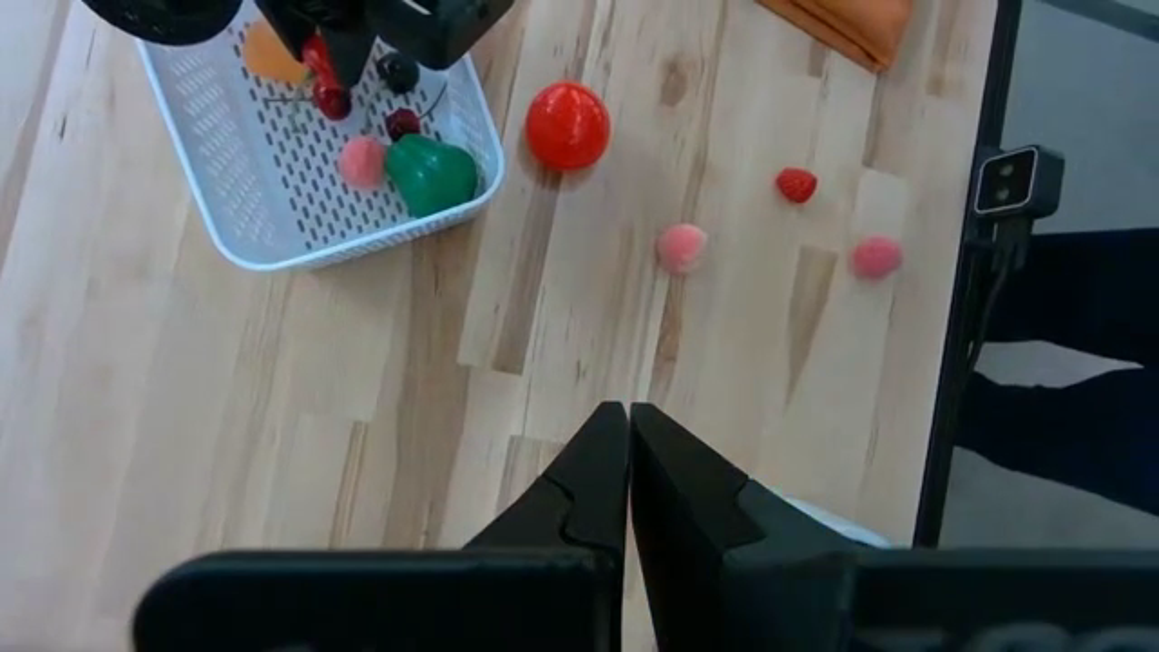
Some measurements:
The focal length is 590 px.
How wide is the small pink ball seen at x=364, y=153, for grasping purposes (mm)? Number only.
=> 26
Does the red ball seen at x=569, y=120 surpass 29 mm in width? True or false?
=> true
